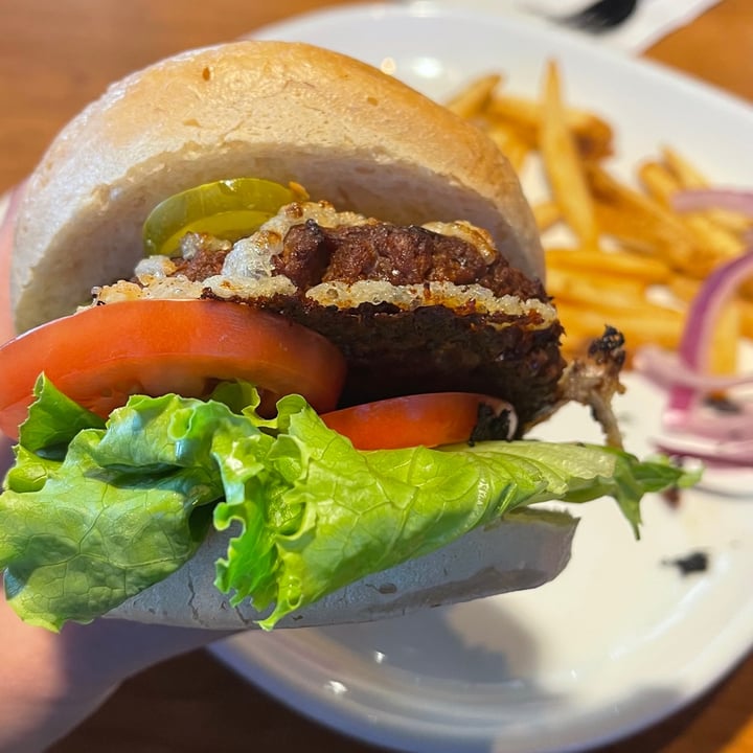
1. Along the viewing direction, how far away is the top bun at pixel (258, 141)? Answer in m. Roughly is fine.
0.28 m
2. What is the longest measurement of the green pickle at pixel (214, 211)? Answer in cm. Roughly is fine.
4 cm
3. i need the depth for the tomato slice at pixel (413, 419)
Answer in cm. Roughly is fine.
28 cm
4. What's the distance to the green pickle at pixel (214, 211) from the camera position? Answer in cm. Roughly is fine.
28 cm
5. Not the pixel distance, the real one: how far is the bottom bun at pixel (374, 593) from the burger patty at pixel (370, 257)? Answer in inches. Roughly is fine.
3 in
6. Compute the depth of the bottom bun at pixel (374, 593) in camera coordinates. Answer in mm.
282 mm
